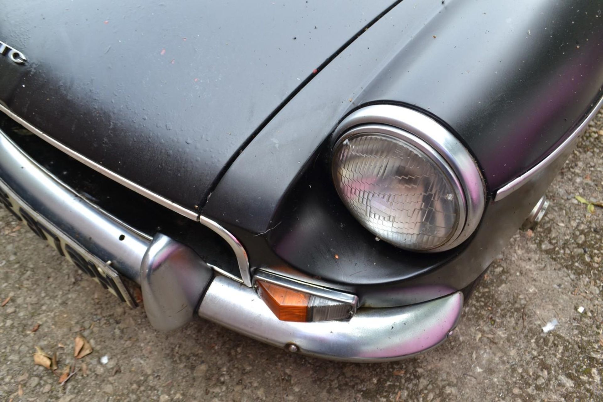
Set the gripper width for the chrome headlight rim: how wide is it?
Options: 35.3 cm | 17.2 cm | 8.4 cm

17.2 cm

What would the headlight glass lens at [399, 189] measure tip to tip?
Options: 28.1 cm | 17.1 cm

17.1 cm

Depth to the chrome headlight rim, please.
Options: 17.5 cm | 77.9 cm | 36.9 cm | 8.3 cm

77.9 cm

